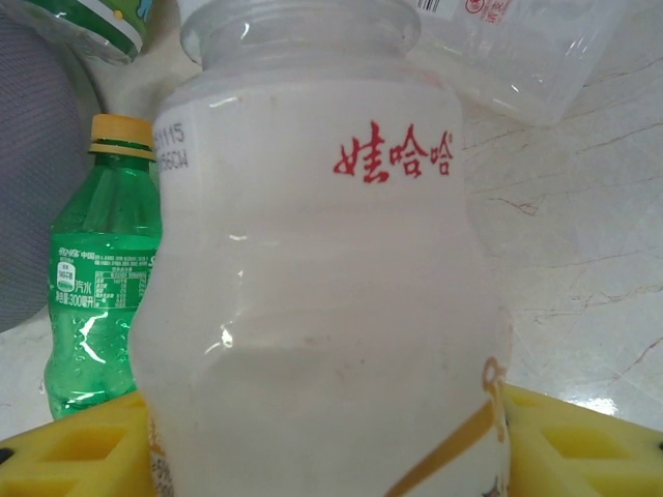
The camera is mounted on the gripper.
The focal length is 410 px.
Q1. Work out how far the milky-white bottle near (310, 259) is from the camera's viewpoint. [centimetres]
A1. 6.1cm

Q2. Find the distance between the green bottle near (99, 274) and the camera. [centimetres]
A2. 18.8cm

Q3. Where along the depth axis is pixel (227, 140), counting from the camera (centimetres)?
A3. 6.3cm

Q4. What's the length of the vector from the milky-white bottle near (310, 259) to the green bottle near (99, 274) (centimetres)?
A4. 16.4cm

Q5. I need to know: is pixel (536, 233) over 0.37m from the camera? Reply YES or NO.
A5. NO

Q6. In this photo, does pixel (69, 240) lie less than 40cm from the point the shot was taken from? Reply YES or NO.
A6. YES

